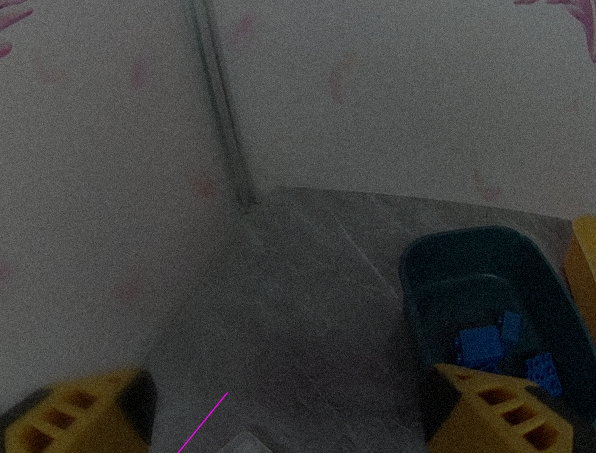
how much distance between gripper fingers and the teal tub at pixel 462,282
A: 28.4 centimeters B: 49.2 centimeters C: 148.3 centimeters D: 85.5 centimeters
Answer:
A
